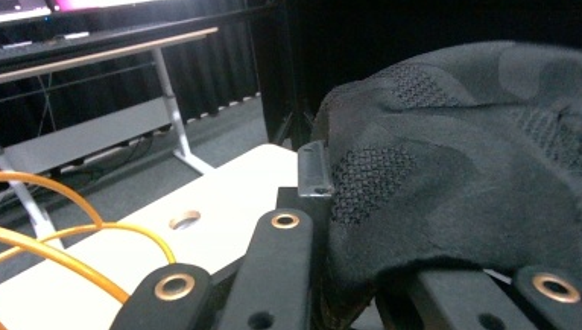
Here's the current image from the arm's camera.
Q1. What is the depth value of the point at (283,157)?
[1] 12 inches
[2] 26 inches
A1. [2] 26 inches

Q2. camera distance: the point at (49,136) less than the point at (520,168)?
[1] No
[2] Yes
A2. [1] No

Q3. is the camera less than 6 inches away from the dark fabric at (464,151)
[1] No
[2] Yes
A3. [2] Yes

